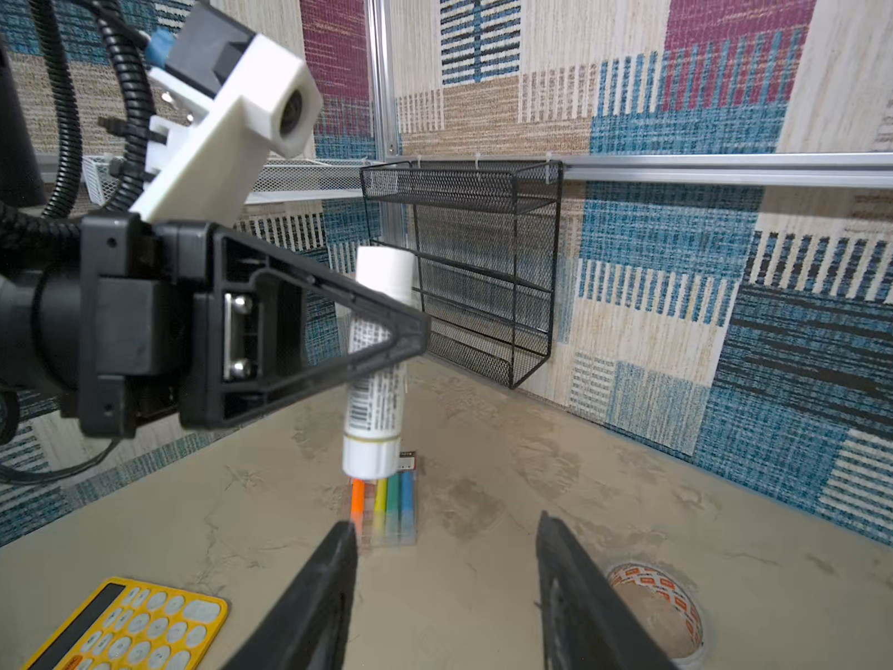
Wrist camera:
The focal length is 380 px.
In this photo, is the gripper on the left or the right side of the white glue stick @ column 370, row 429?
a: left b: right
b
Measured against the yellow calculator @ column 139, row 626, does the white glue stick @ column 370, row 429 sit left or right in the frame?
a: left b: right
b
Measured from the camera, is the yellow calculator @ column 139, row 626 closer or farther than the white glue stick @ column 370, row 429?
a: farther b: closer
a
